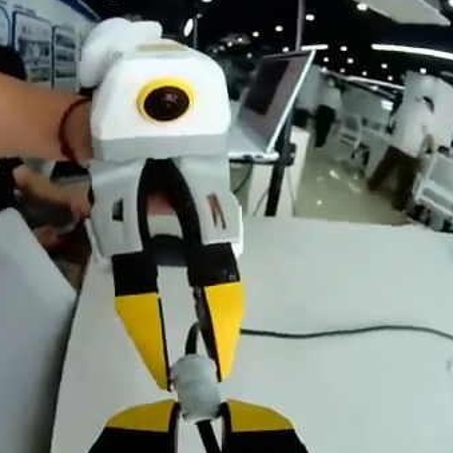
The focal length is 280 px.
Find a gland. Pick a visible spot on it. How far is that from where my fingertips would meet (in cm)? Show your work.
Where the fingertips would meet: at (197, 395), depth ~ 12.5 cm
Gland: at (198, 388), depth ~ 10.9 cm
Forward = object depth - fingertip depth = 10.9 - 12.5 = -1.6 cm
Right of the fingertips ~ 0.0 cm
Down from the fingertips ~ -1.2 cm
Straight-line distance = sqrt(forward**2 + right**2 + down**2) = sqrt((-1.6)**2 + 0.0**2 + (-1.2)**2) = 2.0 cm
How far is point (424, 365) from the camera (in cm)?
31.1
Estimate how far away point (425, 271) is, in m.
0.508
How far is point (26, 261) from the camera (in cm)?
32.2
